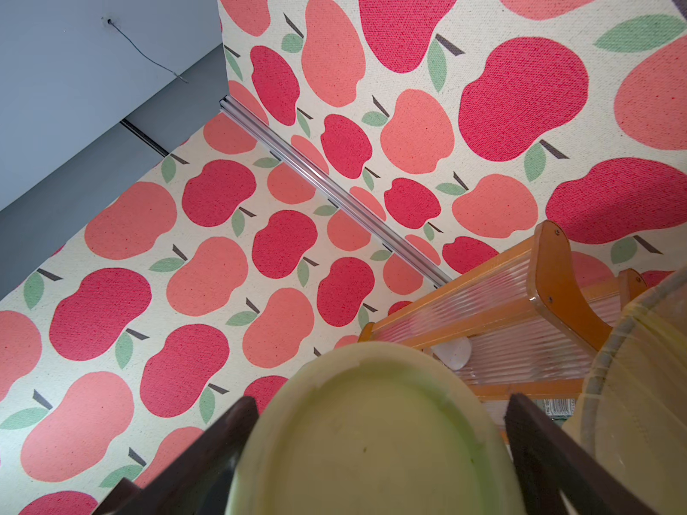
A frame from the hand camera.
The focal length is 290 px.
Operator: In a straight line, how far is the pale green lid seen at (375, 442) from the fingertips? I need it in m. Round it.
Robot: 0.01 metres
